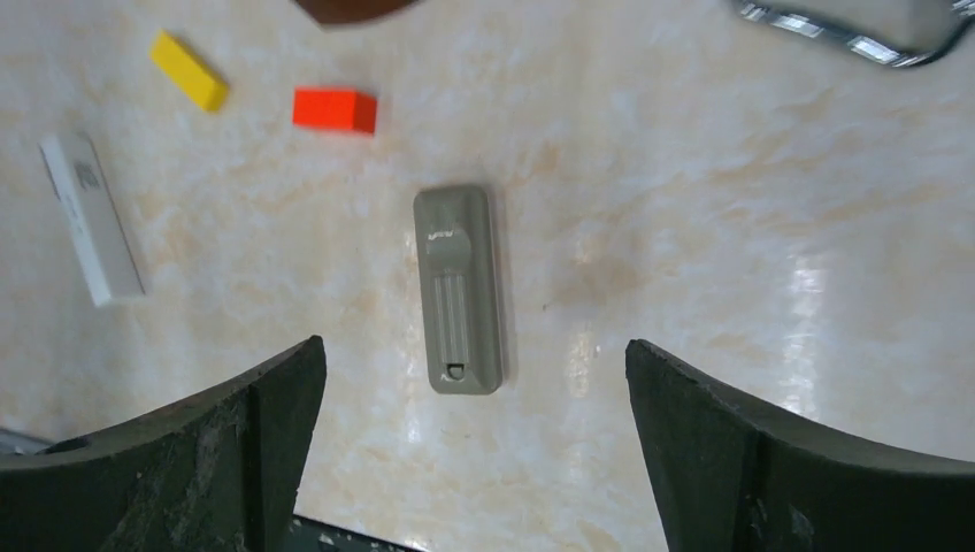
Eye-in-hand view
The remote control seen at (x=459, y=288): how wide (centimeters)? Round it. 5 cm
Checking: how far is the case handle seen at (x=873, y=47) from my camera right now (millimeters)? 239 mm
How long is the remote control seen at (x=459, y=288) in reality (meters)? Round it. 0.13 m
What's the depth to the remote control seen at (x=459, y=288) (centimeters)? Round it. 32 cm
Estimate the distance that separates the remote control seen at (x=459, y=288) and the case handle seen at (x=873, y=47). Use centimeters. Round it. 25 cm
